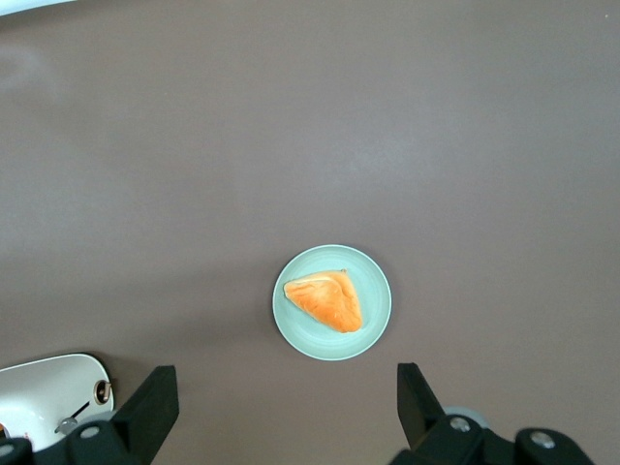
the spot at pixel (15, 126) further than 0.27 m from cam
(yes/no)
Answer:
Yes.
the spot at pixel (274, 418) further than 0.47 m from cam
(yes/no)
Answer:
Yes.
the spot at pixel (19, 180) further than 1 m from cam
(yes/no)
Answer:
No.
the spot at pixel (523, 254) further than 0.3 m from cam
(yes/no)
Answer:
Yes.
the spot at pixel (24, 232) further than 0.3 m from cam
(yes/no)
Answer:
Yes.
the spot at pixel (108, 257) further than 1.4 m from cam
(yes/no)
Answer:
No.
